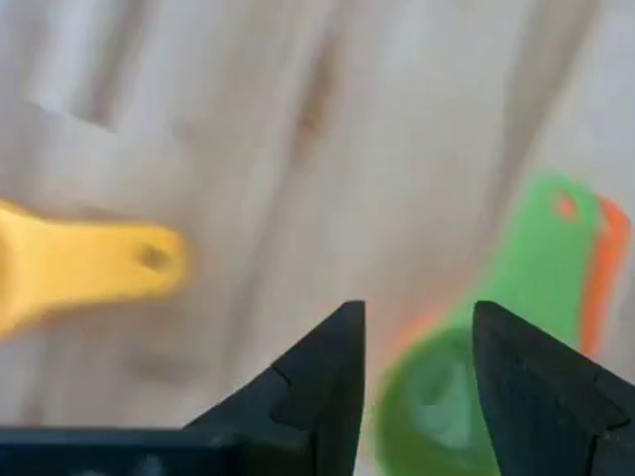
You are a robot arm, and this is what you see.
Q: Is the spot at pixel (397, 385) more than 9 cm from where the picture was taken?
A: yes
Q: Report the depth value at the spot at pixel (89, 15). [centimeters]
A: 27.9 cm
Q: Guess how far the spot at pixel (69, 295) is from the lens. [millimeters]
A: 233 mm
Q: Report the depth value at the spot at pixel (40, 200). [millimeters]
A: 282 mm
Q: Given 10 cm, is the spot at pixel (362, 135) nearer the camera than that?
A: no
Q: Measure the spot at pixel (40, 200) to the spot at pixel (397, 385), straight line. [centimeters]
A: 20.5 cm
